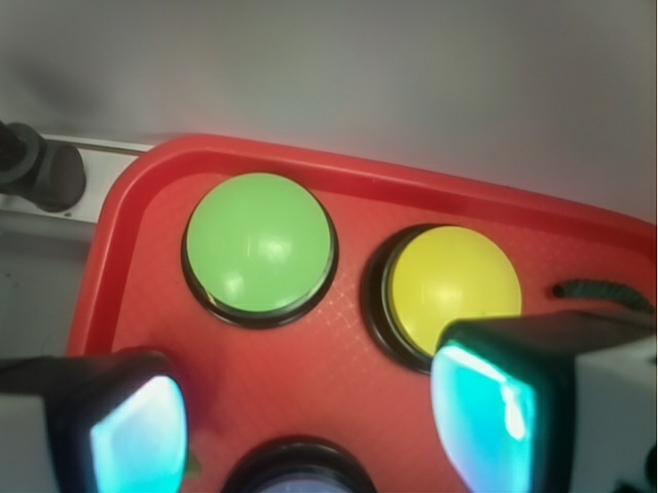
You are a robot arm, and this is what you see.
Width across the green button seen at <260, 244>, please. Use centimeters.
It's about 8cm across.
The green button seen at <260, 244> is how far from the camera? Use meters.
Roughly 0.16m.
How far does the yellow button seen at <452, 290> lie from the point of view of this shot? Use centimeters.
That's 17cm.
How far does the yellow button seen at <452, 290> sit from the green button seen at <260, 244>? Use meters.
My estimate is 0.10m.
